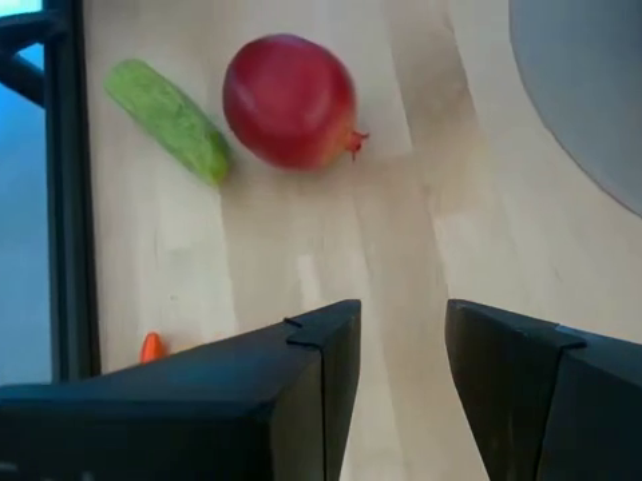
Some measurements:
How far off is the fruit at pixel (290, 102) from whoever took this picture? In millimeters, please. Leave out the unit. 246
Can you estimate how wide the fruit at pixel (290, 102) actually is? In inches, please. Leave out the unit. 3.1
